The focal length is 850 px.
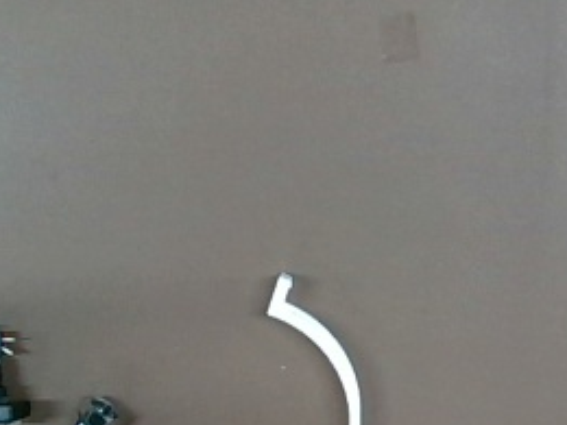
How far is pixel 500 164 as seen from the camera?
1.753 feet

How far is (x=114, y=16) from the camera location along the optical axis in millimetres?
547

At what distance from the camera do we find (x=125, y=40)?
0.55 m

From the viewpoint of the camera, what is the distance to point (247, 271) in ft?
1.81

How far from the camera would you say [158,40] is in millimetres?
545

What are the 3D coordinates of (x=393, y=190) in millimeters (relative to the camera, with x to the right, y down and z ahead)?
(71, -13, 541)

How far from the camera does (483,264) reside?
539 millimetres

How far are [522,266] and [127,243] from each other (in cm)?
25.6

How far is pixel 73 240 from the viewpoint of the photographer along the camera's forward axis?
0.56 m

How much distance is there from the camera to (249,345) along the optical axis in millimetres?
555

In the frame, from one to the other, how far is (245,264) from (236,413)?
0.328ft

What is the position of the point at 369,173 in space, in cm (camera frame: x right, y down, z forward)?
(5.6, -2.4, 54.1)

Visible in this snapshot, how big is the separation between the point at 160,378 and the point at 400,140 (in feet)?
0.72

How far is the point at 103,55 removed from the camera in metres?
0.55

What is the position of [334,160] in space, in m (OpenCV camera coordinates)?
(0.033, -0.033, 0.542)

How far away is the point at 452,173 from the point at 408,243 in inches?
2.06

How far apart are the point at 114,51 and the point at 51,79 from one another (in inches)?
1.74

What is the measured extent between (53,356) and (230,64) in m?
0.22
